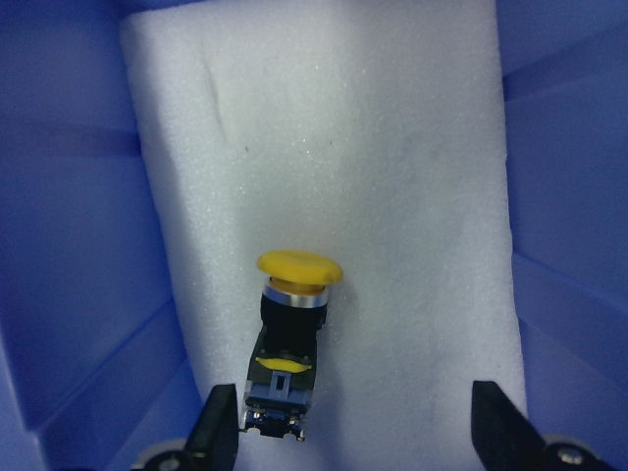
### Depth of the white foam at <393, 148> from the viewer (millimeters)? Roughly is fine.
214 mm

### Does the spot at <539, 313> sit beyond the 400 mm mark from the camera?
nope

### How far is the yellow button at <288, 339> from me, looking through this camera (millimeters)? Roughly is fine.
199 mm

